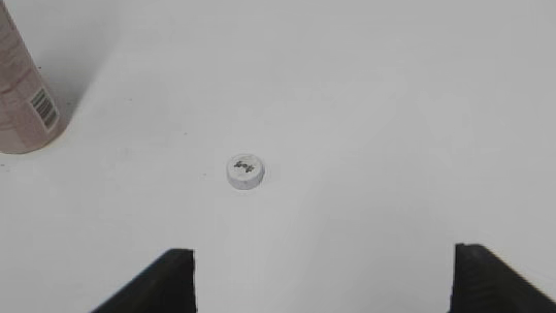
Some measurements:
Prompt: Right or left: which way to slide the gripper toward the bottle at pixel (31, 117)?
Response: left

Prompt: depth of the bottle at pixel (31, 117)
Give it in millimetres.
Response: 400 mm

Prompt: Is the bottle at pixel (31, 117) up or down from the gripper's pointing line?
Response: down

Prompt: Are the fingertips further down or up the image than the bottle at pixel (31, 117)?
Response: down

